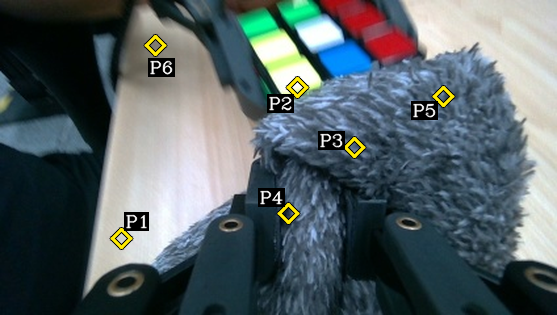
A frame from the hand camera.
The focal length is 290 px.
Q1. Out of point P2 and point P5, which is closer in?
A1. point P5

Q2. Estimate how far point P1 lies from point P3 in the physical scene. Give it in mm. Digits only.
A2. 185

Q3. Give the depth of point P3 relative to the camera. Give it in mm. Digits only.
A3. 73

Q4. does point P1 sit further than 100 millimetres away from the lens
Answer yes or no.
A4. yes

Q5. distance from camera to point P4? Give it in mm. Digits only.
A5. 77

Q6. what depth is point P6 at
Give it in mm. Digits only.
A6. 331

